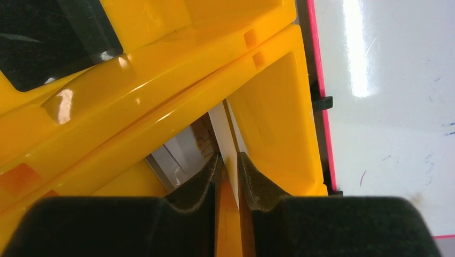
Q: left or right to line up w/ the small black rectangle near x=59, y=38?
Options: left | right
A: left
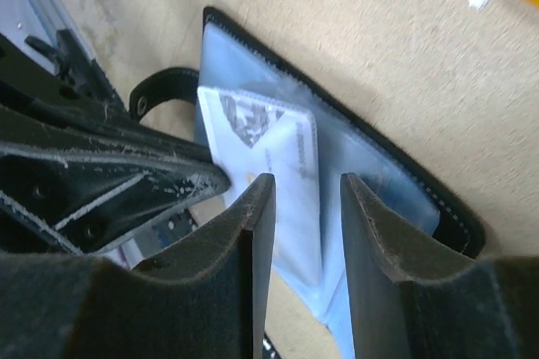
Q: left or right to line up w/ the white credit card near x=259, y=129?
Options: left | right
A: left
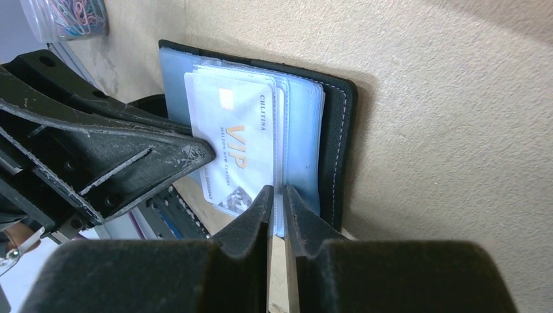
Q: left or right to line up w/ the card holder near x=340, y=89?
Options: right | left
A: right
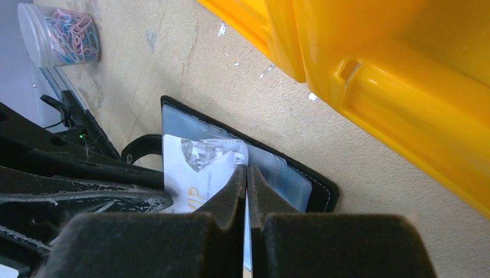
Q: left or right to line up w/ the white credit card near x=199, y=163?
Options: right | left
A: left
